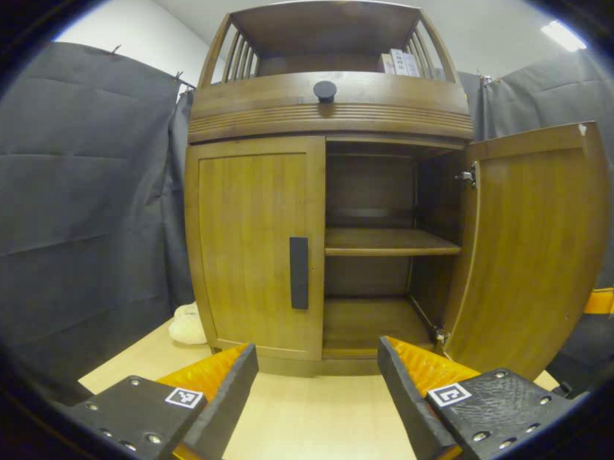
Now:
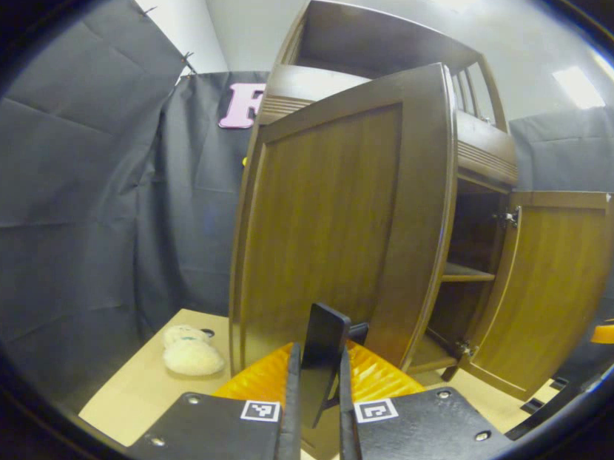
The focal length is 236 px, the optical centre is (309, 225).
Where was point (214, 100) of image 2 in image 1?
hidden
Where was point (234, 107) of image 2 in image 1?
hidden
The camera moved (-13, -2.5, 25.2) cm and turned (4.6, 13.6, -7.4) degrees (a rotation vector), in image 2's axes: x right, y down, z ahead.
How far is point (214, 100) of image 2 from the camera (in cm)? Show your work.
Match in image 1: hidden, so can't triangulate
Estimated depth ~ 55.7 cm
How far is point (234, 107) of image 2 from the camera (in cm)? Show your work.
Match in image 1: hidden, so can't triangulate
Estimated depth ~ 57.1 cm
